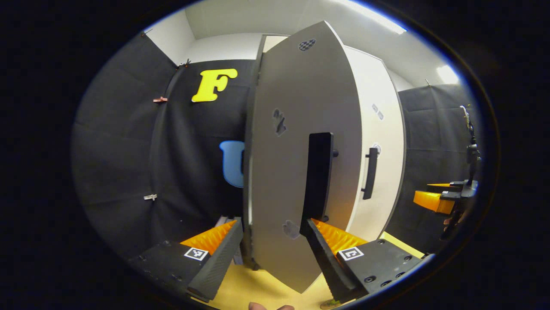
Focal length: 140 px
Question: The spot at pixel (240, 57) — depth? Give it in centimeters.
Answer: 75.7 centimeters

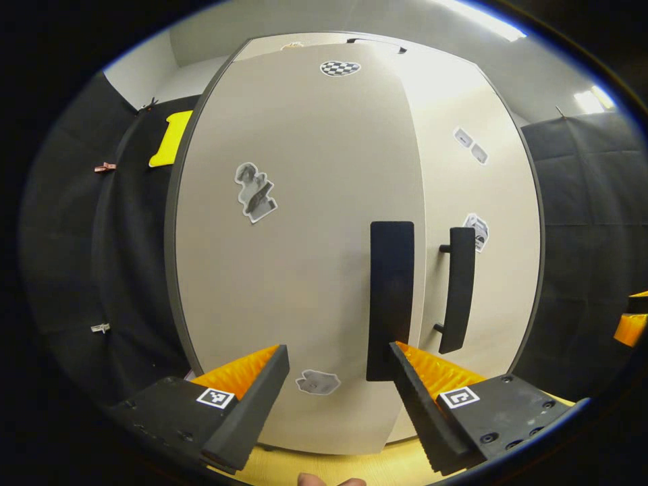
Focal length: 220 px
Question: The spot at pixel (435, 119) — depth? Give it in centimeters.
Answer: 20.2 centimeters

